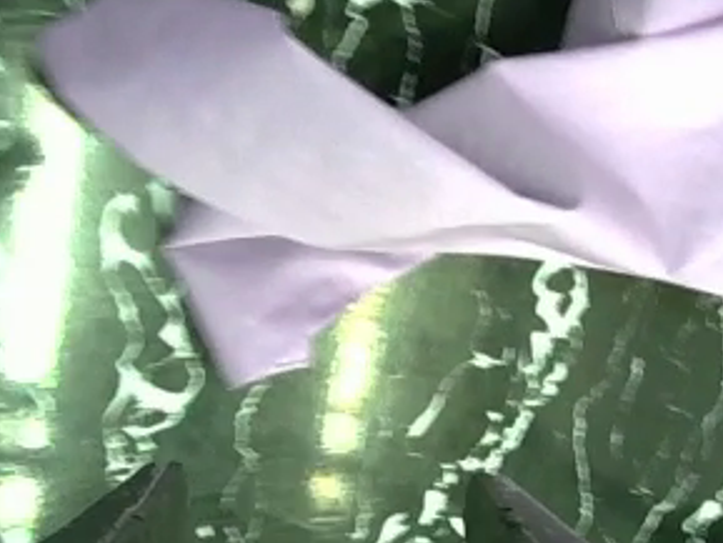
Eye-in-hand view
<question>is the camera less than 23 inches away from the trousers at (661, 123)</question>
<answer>yep</answer>
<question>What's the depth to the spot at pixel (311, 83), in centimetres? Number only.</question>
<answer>25.7</answer>
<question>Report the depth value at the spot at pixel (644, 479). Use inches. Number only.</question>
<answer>16.9</answer>
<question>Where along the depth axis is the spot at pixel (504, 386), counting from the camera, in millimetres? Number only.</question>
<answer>377</answer>
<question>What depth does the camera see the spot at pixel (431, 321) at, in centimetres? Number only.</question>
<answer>35.1</answer>
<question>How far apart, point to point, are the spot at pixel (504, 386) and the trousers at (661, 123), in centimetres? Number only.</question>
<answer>11.4</answer>
